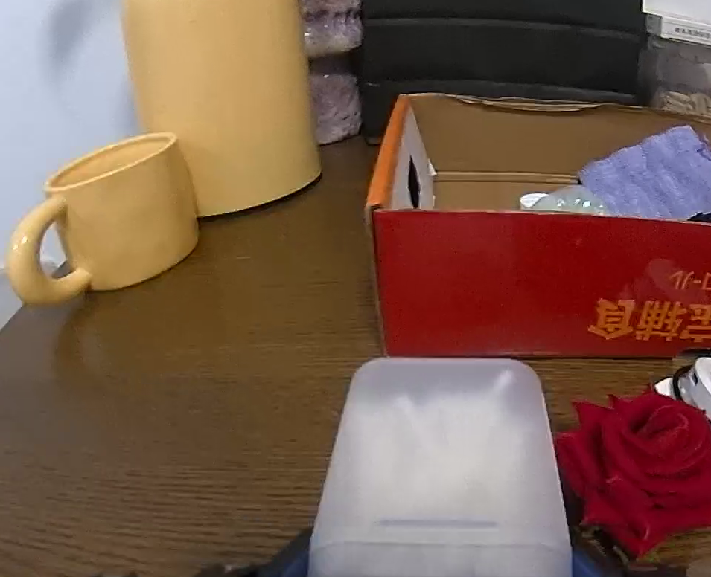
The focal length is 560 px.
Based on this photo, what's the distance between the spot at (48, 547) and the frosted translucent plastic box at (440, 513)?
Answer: 6.4 inches
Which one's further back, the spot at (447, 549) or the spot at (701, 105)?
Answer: the spot at (701, 105)
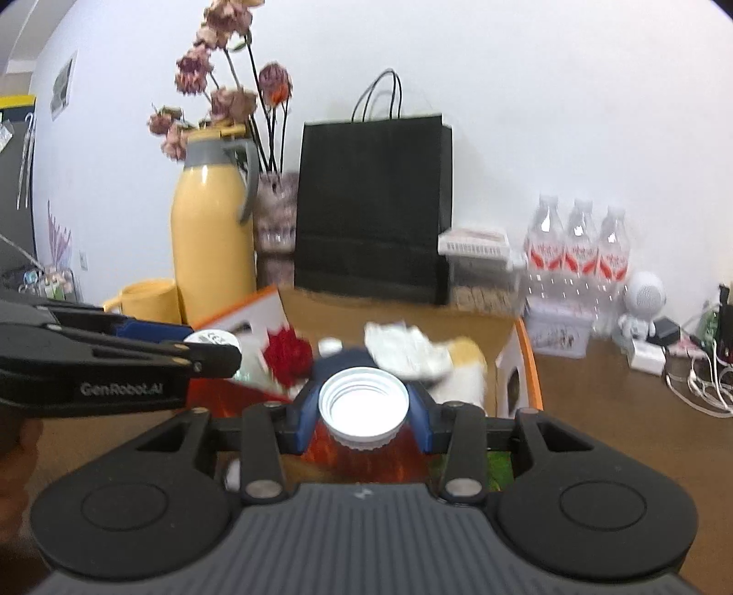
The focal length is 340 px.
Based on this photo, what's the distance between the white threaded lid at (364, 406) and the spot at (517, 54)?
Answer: 24.9 inches
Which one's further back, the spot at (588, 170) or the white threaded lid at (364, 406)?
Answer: the spot at (588, 170)
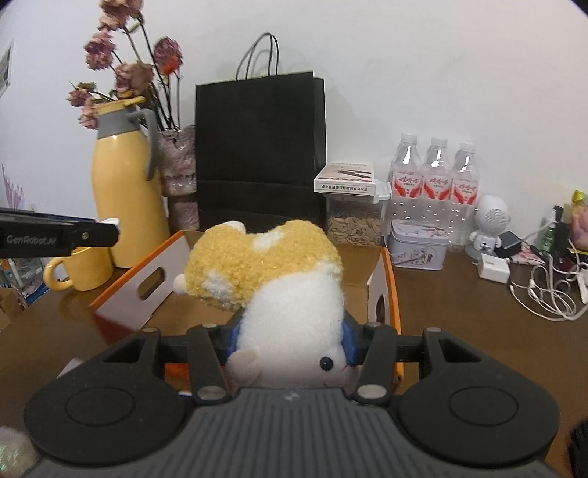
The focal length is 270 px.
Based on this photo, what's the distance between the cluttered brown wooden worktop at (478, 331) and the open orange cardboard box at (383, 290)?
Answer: 6.4 inches
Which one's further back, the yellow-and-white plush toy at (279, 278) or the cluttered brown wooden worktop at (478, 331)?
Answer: the cluttered brown wooden worktop
